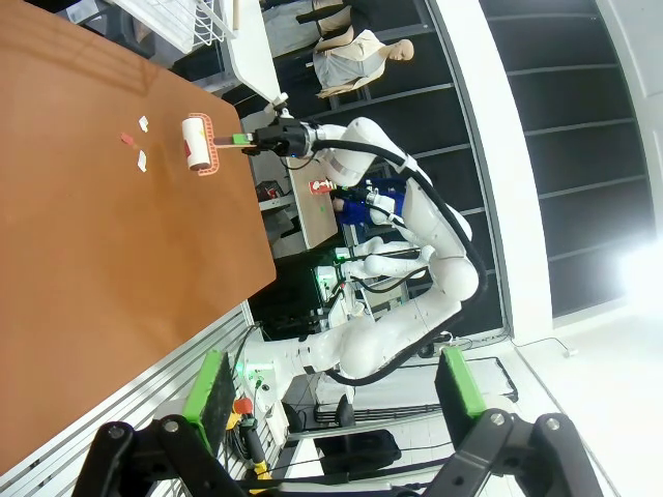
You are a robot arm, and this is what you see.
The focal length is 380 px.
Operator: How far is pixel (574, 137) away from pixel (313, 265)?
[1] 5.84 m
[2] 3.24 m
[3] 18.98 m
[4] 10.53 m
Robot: 2
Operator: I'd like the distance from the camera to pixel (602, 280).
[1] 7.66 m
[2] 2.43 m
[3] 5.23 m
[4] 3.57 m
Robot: 4
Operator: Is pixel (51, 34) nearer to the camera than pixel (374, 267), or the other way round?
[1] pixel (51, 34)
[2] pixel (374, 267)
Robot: 1
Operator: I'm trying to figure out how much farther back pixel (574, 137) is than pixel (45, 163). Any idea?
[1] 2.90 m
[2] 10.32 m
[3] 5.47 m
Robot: 1
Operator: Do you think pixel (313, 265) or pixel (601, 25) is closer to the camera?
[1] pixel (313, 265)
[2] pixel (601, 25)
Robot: 1
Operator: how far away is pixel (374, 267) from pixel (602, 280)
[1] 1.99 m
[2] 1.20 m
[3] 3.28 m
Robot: 3
